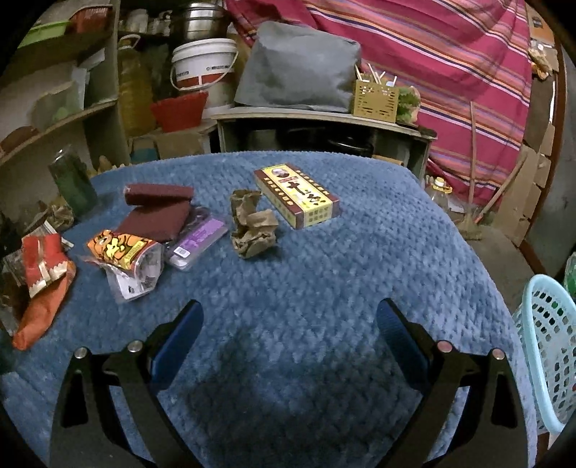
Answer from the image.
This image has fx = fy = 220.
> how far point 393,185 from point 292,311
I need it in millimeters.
Around 257mm
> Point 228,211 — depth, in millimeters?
Around 265mm
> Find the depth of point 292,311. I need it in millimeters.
Around 157mm
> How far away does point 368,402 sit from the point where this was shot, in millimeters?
Around 99mm
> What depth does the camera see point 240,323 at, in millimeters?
Around 148mm
